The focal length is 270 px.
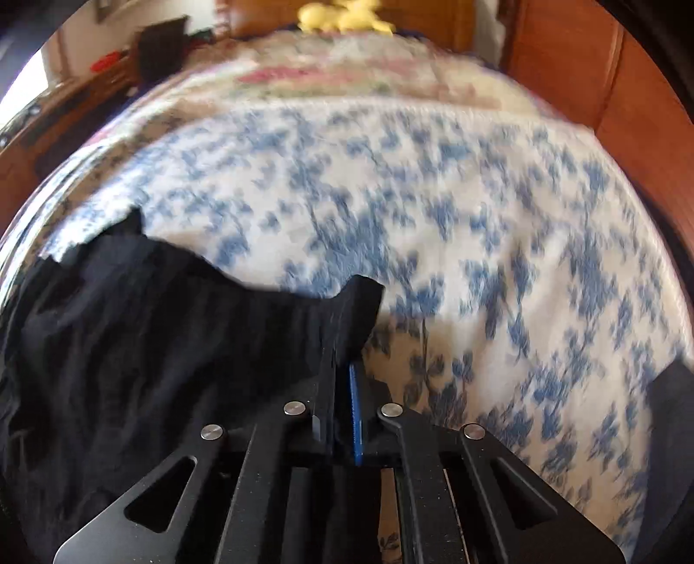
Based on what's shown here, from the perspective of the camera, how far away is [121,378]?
4.69 inches

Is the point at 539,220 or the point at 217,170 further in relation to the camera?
the point at 217,170

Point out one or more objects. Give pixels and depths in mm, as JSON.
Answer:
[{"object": "cloth", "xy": [362, 295], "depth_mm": 129}]

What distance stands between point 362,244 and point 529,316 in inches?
5.28

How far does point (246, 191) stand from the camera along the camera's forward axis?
0.230 m

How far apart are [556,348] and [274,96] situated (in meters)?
0.544

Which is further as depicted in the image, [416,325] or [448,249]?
[448,249]

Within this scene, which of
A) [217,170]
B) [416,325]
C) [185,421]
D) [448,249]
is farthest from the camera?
[217,170]

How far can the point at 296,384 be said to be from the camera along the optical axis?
0.135 meters

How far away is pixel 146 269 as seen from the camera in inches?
5.96

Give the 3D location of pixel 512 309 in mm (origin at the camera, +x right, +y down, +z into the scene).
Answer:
(120, 15, 157)

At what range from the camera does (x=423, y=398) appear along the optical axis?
0.132 m

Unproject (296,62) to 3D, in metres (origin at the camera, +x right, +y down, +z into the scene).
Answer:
(-0.139, -0.730, 0.631)

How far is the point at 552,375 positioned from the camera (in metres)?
0.131

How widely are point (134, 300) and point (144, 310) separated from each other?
13 millimetres

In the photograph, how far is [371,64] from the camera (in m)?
0.588

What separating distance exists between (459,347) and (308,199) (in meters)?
0.165

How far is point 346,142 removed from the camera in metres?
0.274
